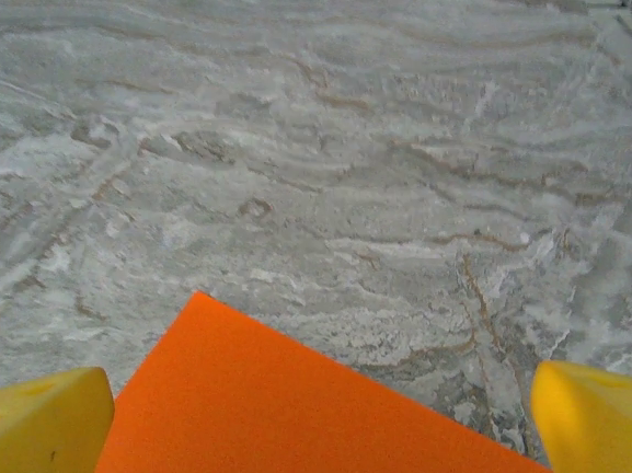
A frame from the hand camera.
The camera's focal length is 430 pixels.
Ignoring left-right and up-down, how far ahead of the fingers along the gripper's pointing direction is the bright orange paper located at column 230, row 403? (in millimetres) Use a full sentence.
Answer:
The along-axis distance from the fingertips to the bright orange paper located at column 230, row 403 works out to 38 millimetres.
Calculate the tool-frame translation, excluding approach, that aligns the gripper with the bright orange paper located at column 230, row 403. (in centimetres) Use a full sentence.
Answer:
The sideways and vertical offset from the gripper's axis to the bright orange paper located at column 230, row 403 is 3 centimetres to the left and 5 centimetres down.
